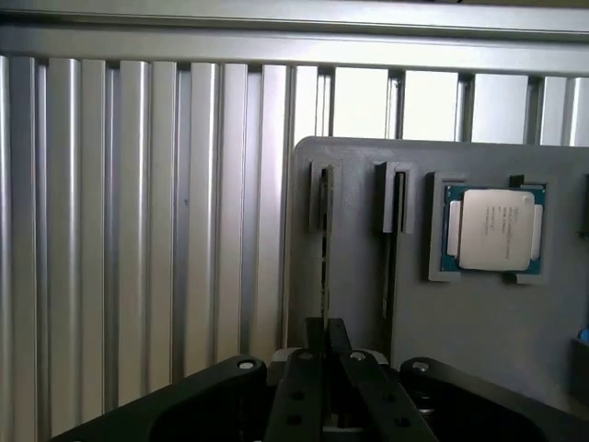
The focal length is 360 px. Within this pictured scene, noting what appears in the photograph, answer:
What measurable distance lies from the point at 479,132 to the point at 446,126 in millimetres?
19

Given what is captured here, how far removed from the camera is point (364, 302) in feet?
0.659

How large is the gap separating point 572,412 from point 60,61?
353 millimetres

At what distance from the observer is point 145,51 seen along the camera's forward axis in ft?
0.665

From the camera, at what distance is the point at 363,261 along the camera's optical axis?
20.0 centimetres

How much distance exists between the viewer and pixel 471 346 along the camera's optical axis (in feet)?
0.665

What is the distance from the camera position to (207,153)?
20.6cm

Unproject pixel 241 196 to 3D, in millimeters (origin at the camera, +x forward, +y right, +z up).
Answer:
(208, -30, 16)

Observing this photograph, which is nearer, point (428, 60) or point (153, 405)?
point (153, 405)

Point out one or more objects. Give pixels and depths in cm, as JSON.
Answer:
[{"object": "grey holder", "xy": [478, 341], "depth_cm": 20.2}, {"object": "processor chip", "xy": [495, 230], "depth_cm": 18.6}]

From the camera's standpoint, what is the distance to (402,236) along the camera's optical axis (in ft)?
0.650

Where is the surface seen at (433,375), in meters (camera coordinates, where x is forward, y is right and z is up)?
(0.097, 0.038, -0.041)

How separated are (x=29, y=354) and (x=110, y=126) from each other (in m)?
0.142

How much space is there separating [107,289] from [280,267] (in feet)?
0.336

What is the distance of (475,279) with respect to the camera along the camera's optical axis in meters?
0.201

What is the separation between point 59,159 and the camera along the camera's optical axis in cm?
20.6

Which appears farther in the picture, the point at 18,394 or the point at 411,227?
the point at 18,394

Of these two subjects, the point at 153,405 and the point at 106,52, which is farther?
the point at 106,52
